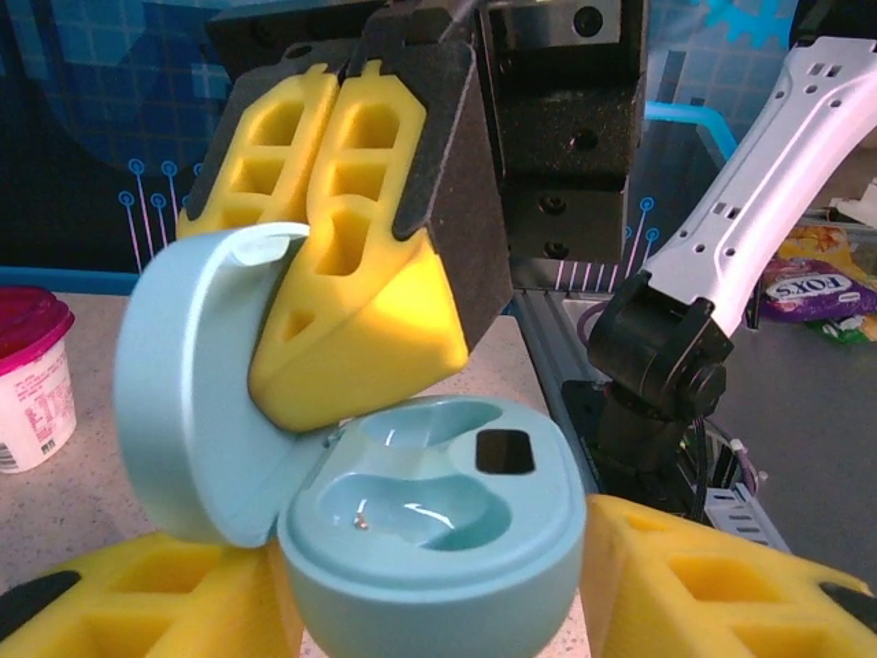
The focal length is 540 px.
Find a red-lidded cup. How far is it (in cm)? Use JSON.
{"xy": [28, 370], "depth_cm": 34.5}
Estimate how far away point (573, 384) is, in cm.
51.5
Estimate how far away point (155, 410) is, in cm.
5.6
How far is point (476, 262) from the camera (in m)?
0.102
